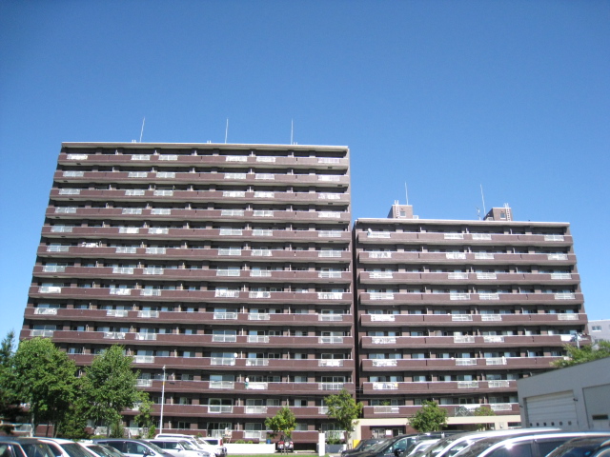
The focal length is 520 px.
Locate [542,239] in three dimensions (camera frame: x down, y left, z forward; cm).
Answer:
(149, -3228, 7119)

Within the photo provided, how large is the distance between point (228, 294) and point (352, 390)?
732 inches

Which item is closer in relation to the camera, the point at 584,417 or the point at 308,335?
the point at 584,417

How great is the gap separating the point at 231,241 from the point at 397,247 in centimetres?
2199

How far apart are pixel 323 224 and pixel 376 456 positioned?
48.1m

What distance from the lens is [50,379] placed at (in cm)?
4422

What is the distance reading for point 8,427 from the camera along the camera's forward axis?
161 ft

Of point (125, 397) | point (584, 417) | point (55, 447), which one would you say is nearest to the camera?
point (55, 447)

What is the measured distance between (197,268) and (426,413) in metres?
32.3

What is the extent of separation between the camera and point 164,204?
69.6m

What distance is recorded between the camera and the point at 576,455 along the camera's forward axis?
383 inches

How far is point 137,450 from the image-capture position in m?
21.6

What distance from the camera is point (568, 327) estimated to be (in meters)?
67.2

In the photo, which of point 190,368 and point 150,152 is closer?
point 190,368

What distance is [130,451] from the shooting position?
70.8ft

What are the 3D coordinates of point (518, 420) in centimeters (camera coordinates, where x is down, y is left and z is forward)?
(2210, -2462, 6034)

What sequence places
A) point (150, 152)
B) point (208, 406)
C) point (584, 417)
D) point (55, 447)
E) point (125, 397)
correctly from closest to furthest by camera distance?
point (55, 447) → point (584, 417) → point (125, 397) → point (208, 406) → point (150, 152)

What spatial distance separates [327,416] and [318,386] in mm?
3464

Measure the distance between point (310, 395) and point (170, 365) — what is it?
16.6m

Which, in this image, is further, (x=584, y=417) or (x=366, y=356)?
(x=366, y=356)

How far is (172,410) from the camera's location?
191 feet

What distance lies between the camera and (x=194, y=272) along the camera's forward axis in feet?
213

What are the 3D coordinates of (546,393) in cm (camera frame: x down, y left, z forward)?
(915, -1337, 2902)
